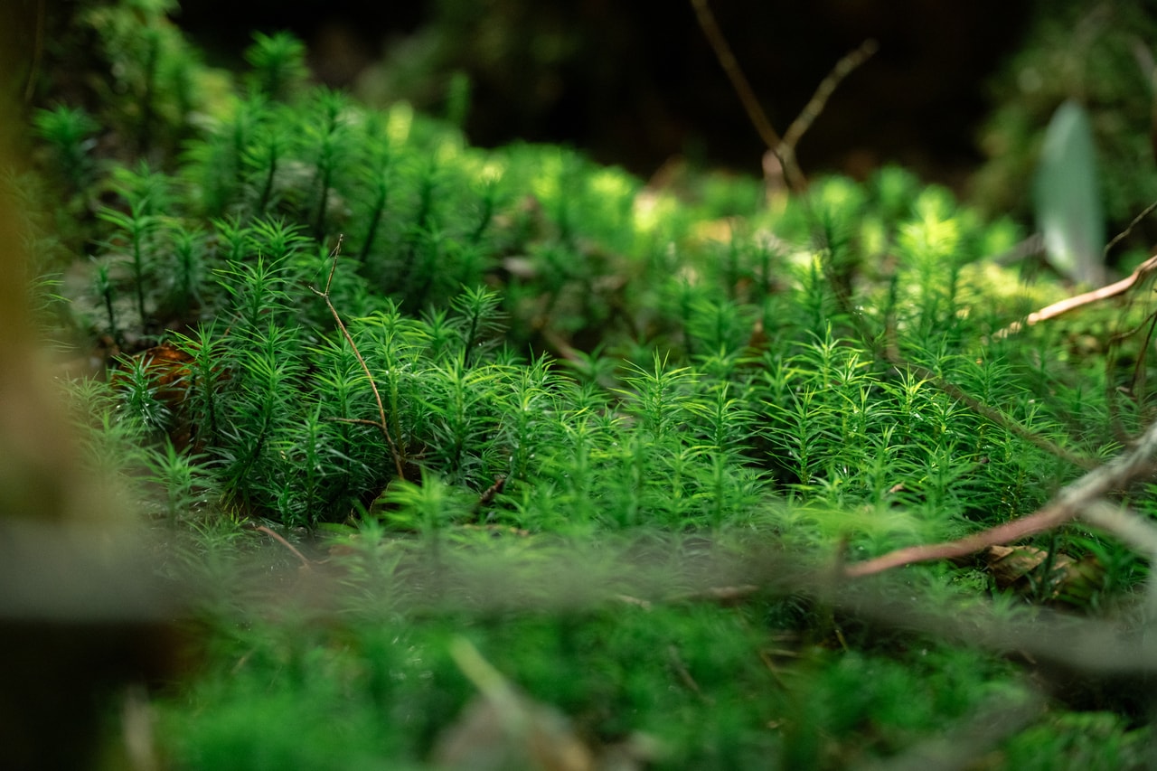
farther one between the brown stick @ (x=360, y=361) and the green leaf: green leaf
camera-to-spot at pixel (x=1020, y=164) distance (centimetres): 37.7
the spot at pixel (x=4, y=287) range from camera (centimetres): 15.4
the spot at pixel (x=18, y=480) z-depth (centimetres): 15.1
